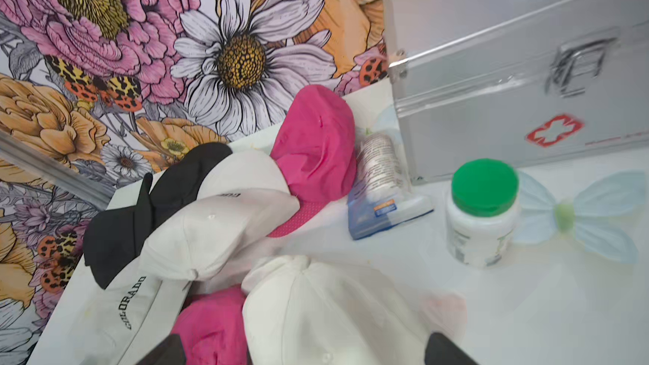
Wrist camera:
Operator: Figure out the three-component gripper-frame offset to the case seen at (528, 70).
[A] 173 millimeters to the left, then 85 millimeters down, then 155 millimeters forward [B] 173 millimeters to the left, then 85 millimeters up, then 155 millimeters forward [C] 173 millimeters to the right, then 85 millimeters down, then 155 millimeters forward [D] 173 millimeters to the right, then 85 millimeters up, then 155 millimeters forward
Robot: [D]
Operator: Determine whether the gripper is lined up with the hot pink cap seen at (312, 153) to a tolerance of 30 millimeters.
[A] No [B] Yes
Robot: [B]
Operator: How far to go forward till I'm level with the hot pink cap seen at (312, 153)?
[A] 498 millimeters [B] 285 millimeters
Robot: [B]
